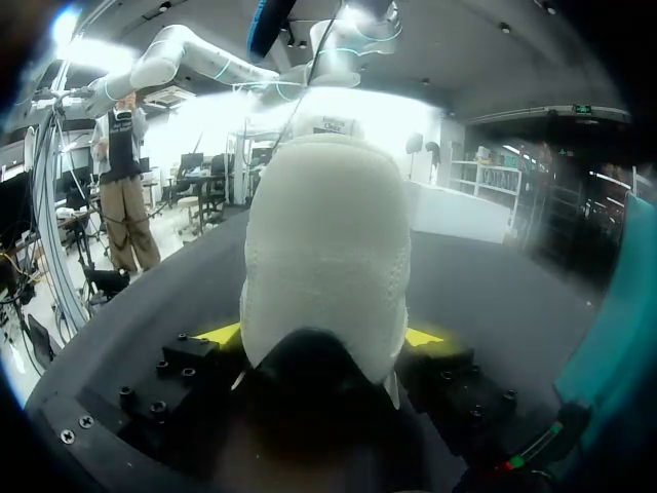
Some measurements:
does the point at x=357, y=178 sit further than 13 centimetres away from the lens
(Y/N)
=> N.
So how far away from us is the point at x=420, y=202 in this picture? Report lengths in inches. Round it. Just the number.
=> 16
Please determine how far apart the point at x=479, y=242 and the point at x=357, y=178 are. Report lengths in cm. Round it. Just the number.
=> 50
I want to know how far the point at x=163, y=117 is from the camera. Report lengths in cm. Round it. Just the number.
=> 344
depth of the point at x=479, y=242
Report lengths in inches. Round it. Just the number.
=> 16
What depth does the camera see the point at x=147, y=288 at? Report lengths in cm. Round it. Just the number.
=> 17
